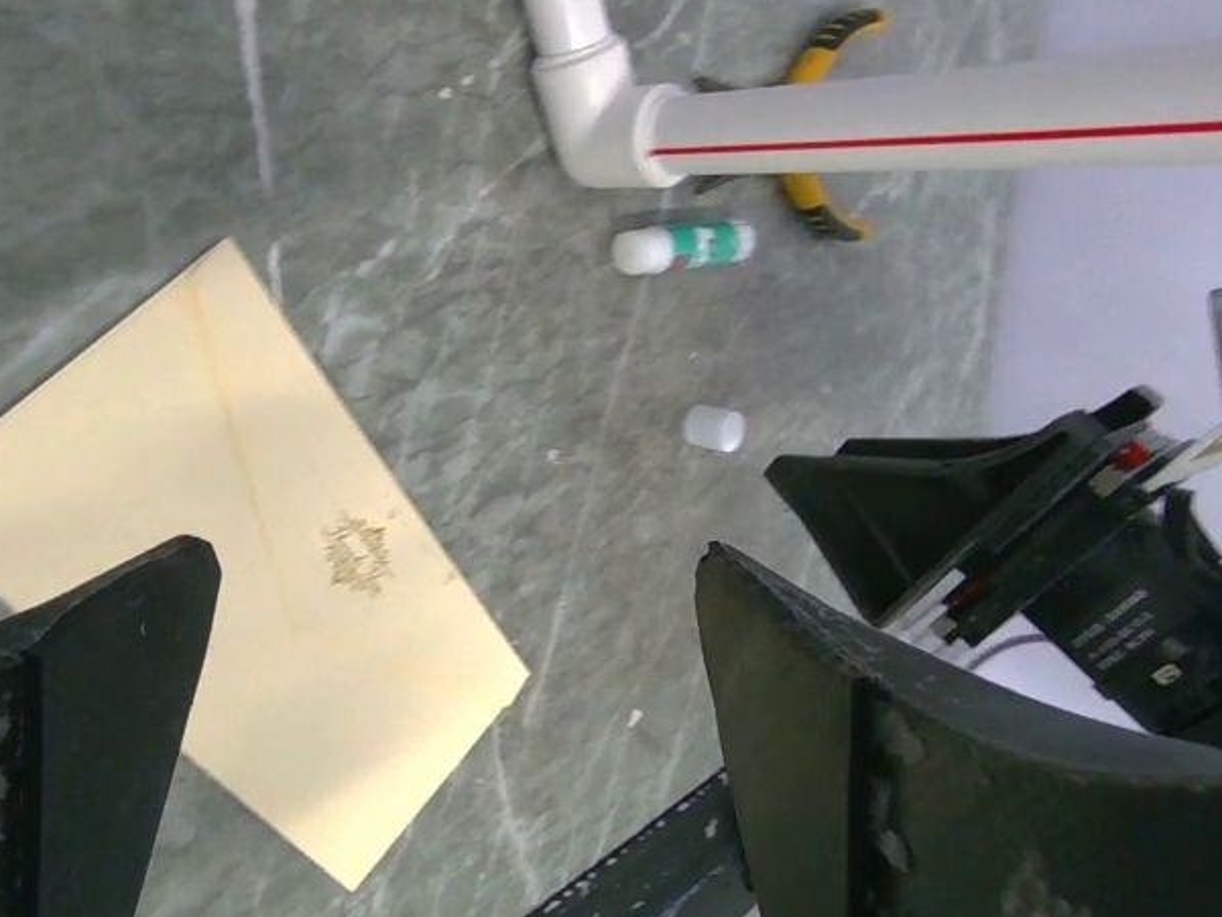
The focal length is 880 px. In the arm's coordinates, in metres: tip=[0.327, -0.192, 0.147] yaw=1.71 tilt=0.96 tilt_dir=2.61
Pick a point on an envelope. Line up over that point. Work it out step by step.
Envelope: pixel (188, 436)
Going straight down, the gripper lands at: (149, 443)
Offset right in the image ≈ 0.012 m
Offset up in the image ≈ 0.000 m
Image right, in the arm's axes = (cos(yaw), sin(yaw)) = (cos(1.71), sin(1.71)) = (-0.139, 0.990)
Image up, in the arm's axes = (-sin(yaw), cos(yaw)) = (-0.990, -0.139)
Move = offset right × image right + offset up × image up = 0.012 × (-0.139, 0.990) + 0.000 × (-0.990, -0.139) = (-0.002, 0.012) m
Target = tip + move = (0.327, -0.192) + (-0.002, 0.012) = (0.325, -0.180) m
Length of the move = √((-0.002)² + 0.012²) = 0.012 m
Lined up before moving (within 0.02 m)? 0.012 < 0.02, so yes
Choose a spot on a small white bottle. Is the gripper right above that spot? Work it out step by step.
Small white bottle: pixel (702, 242)
Going straight down, the gripper lands at: (149, 443)
Offset right in the image ≈ 0.228 m
Offset up in the image ≈ 0.063 m
Image right, in the arm's axes = (cos(yaw), sin(yaw)) = (cos(1.71), sin(1.71)) = (-0.139, 0.990)
Image up, in the arm's axes = (-sin(yaw), cos(yaw)) = (-0.990, -0.139)
Move = offset right × image right + offset up × image up = 0.228 × (-0.139, 0.990) + 0.063 × (-0.990, -0.139) = (-0.094, 0.217) m
Target = tip + move = (0.327, -0.192) + (-0.094, 0.217) = (0.233, 0.025) m
Length of the move = √((-0.094)² + 0.217²) = 0.236 m
Lined up (within 0.02 m)? 0.236 ≥ 0.02, so no
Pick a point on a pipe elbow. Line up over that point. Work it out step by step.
Pipe elbow: pixel (600, 110)
Going straight down, the gripper lands at: (149, 443)
Offset right in the image ≈ 0.146 m
Offset up in the image ≈ 0.104 m
Image right, in the arm's axes = (cos(yaw), sin(yaw)) = (cos(1.71), sin(1.71)) = (-0.139, 0.990)
Image up, in the arm's axes = (-sin(yaw), cos(yaw)) = (-0.990, -0.139)
Move = offset right × image right + offset up × image up = 0.146 × (-0.139, 0.990) + 0.104 × (-0.990, -0.139) = (-0.123, 0.130) m
Target = tip + move = (0.327, -0.192) + (-0.123, 0.130) = (0.204, -0.062) m
Length of the move = √((-0.123)² + 0.130²) = 0.179 m
Lined up before moving (within 0.02 m)? 0.179 ≥ 0.02, so no
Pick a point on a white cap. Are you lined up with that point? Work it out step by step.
White cap: pixel (714, 428)
Going straight down, the gripper lands at: (149, 443)
Offset right in the image ≈ 0.257 m
Offset up in the image ≈ -0.019 m
Image right, in the arm's axes = (cos(yaw), sin(yaw)) = (cos(1.71), sin(1.71)) = (-0.139, 0.990)
Image up, in the arm's axes = (-sin(yaw), cos(yaw)) = (-0.990, -0.139)
Move = offset right × image right + offset up × image up = 0.257 × (-0.139, 0.990) + (-0.019) × (-0.990, -0.139) = (-0.017, 0.257) m
Target = tip + move = (0.327, -0.192) + (-0.017, 0.257) = (0.310, 0.065) m
Length of the move = √((-0.017)² + 0.257²) = 0.258 m
Lined up (within 0.02 m)? 0.258 ≥ 0.02, so no
